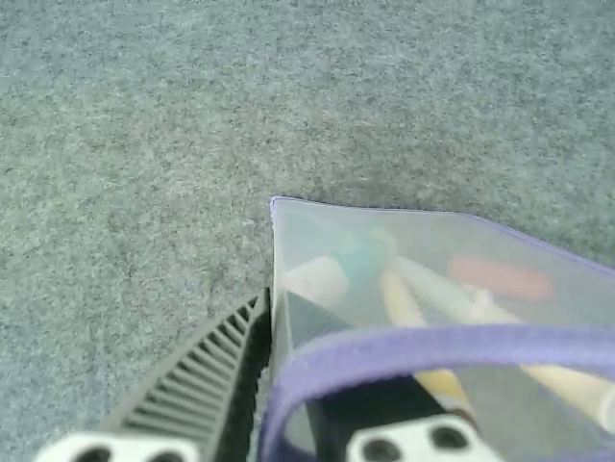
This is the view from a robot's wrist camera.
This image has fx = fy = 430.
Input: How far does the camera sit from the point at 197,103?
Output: 12.0 inches
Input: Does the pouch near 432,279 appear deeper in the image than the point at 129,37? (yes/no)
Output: no
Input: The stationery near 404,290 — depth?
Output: 9.9 inches
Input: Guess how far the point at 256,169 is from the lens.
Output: 11.5 inches
